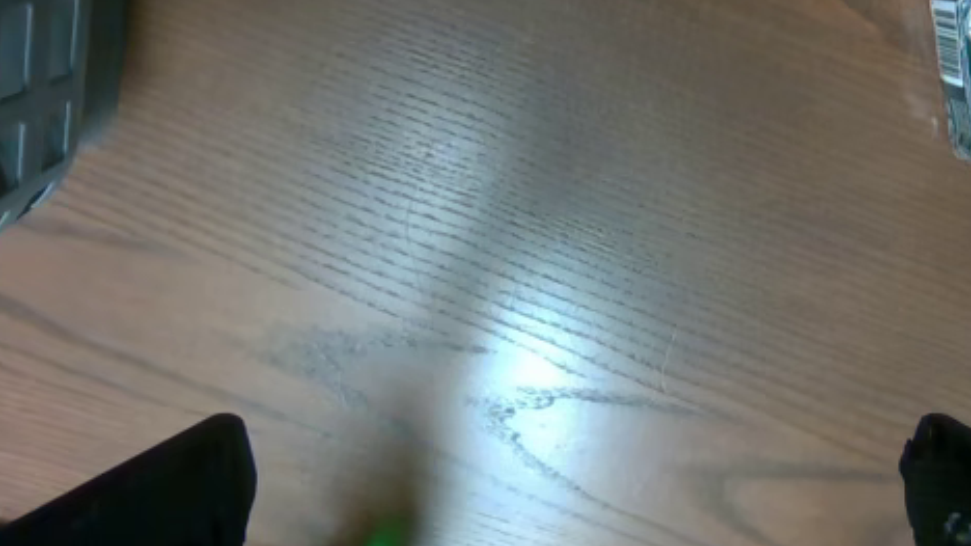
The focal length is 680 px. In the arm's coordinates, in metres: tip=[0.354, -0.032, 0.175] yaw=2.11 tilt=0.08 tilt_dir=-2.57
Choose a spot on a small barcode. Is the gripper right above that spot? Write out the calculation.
Small barcode: pixel (942, 7)
Where the gripper would land: (571, 132)
Offset right in the picture ≈ 0.130 m
Offset up in the picture ≈ 0.050 m
Picture right, in the arm's axes = (cos(yaw), sin(yaw)) = (cos(2.11), sin(2.11)) = (-0.513, 0.858)
Picture up, in the arm's axes = (-sin(yaw), cos(yaw)) = (-0.858, -0.513)
Move = offset right * picture right + offset up * picture up = 0.130 * (-0.513, 0.858) + 0.050 * (-0.858, -0.513) = (-0.110, 0.086) m
Goal = tip + move = (0.354, -0.032) + (-0.110, 0.086) = (0.244, 0.054) m
Length of the move = sqrt((-0.110)^2 + 0.086^2) = 0.140 m
Lined up (within 0.02 m)? 0.140 >= 0.02, so no
